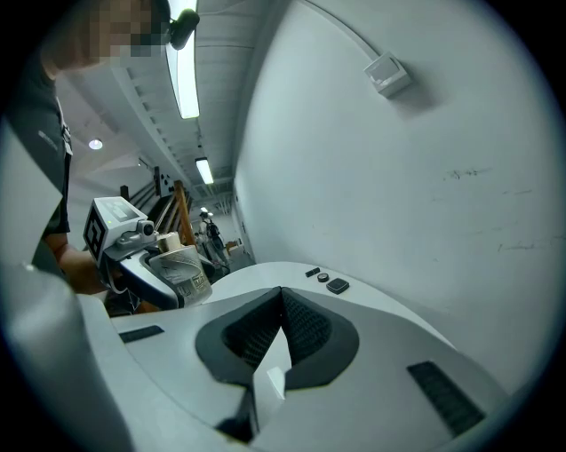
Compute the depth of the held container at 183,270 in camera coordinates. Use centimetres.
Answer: 14.0 cm.
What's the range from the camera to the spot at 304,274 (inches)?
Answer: 25.4 in.
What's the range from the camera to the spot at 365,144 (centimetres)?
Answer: 30.9 cm.
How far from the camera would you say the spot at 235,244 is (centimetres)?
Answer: 434.6 cm.
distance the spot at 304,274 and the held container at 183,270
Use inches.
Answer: 23.0 in.
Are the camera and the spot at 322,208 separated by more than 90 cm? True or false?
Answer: False.
